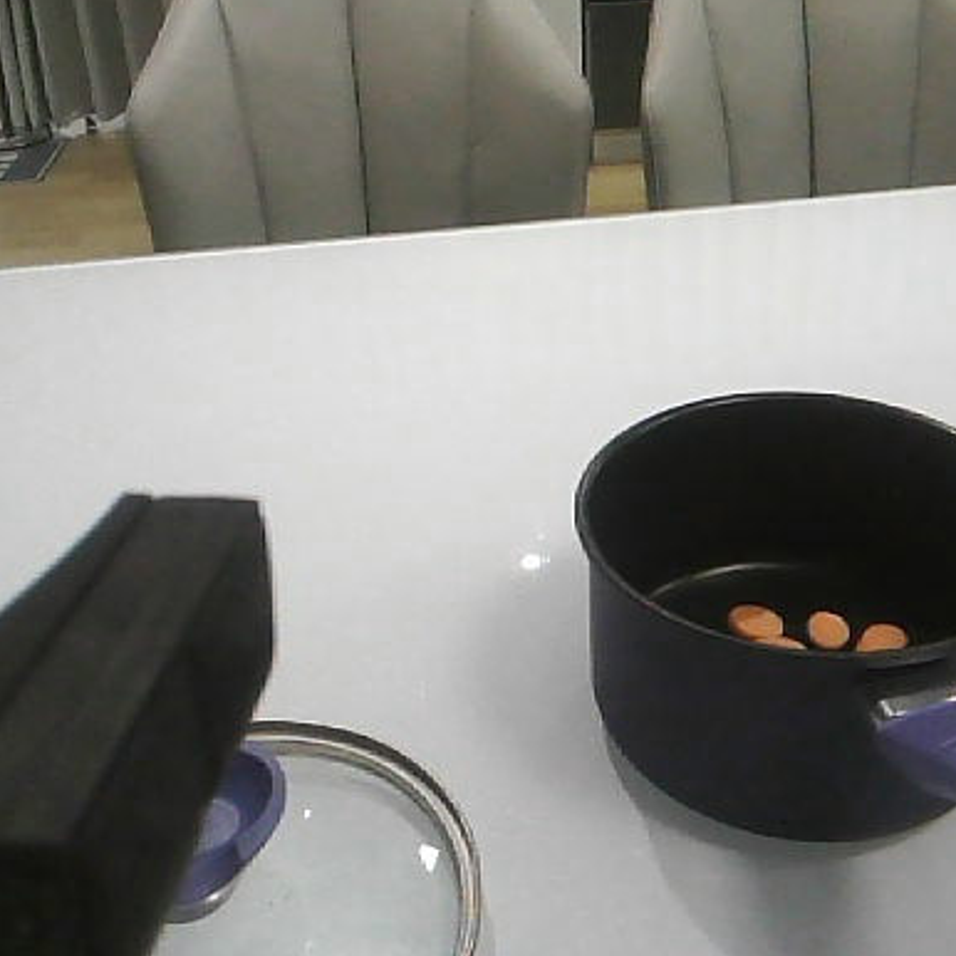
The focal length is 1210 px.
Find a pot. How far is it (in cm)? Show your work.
Location: (803, 600)
Endpoints: (713, 818), (846, 400)
Size in the image = √((846 − 713)² + (818 − 400)²) = 439 px
Actual size ≈ 17.2 cm
Depth = focal length × actual size ÷ size in the image = 1210 × 17.2 ÷ 439 = 47.4 cm
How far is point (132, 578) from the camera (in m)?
0.092
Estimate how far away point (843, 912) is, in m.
0.383
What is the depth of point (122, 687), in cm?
8.1
